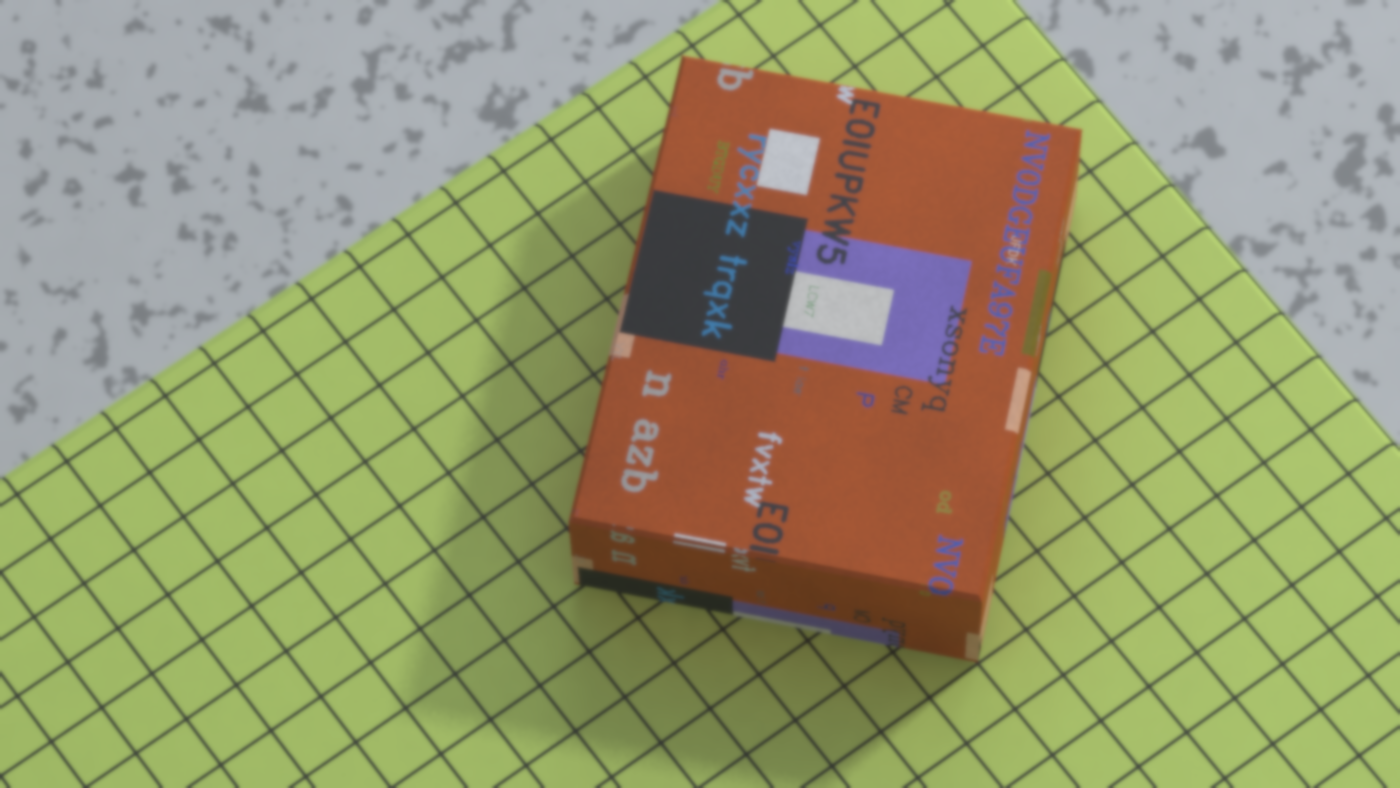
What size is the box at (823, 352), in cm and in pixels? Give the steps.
True size ≈ 8.8 cm
Edges: (767, 621), (878, 92)
Size in pixels = √((878 - 767)² + (621 - 92)²) = 541 px
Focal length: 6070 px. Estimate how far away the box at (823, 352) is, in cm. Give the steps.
Distance = focal length × true size / size in pixels = 6070 × 8.8 / 541 = 98.7 cm
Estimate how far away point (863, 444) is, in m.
0.96
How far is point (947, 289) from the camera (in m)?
0.97
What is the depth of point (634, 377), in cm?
96.6
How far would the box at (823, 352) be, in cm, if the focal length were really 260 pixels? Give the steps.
Distance = focal length × true size / size in pixels = 260 × 8.8 / 541 = 4.2 cm
